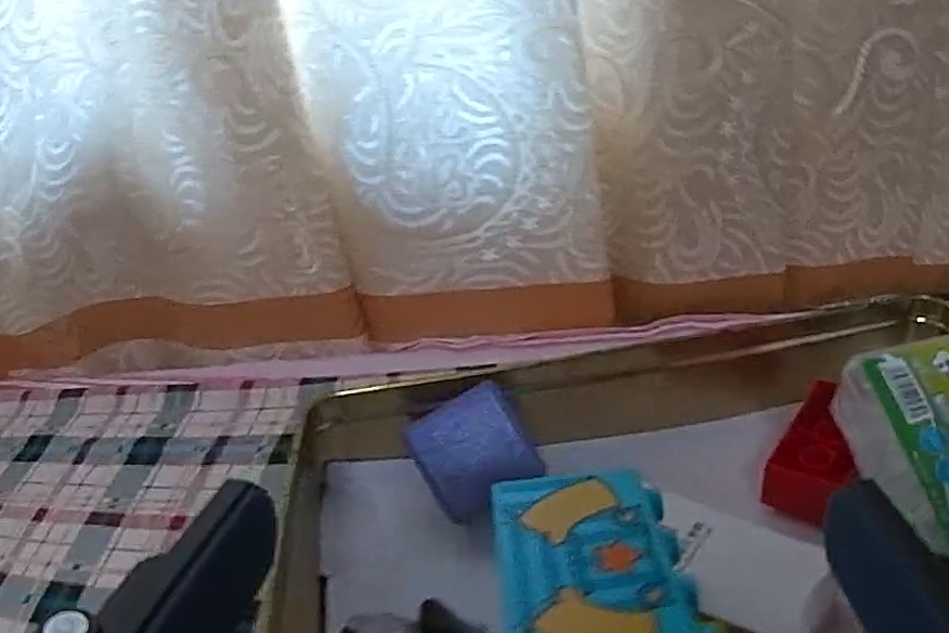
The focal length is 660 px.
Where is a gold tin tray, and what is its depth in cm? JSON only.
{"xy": [291, 586], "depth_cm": 17.0}
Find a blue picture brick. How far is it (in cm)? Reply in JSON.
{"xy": [600, 597], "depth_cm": 12.7}
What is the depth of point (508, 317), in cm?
37.2
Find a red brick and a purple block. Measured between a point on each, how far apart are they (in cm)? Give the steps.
Red brick: at (806, 462), depth: about 22.3 cm
Purple block: at (476, 446), depth: about 21.6 cm
Difference in the image plane: about 11.8 cm
Depth difference = 22.3 - 21.6 = 0.7 cm
Straight-line distance = sqrt(difference in the image plane^2 + depth difference^2) = sqrt(11.8^2 + 0.7^2) = 11.8 cm
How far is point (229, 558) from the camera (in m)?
0.09
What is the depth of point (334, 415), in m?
0.24
